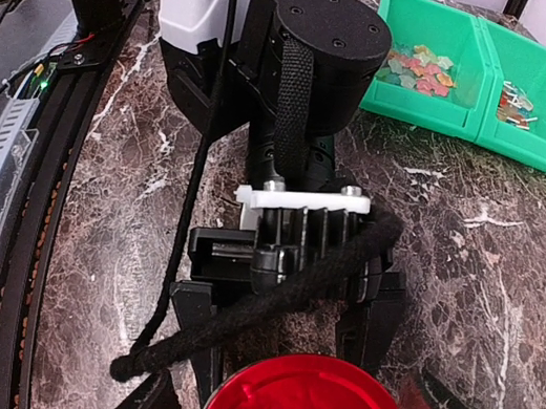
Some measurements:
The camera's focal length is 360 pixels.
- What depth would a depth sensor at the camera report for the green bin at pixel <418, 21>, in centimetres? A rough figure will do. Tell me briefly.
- Looks like 38 centimeters.
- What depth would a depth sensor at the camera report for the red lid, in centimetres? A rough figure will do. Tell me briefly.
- Looks like 9 centimeters.
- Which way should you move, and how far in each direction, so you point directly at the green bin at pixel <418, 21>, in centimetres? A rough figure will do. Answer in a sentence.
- Move 16 centimeters right and 13 centimeters up.
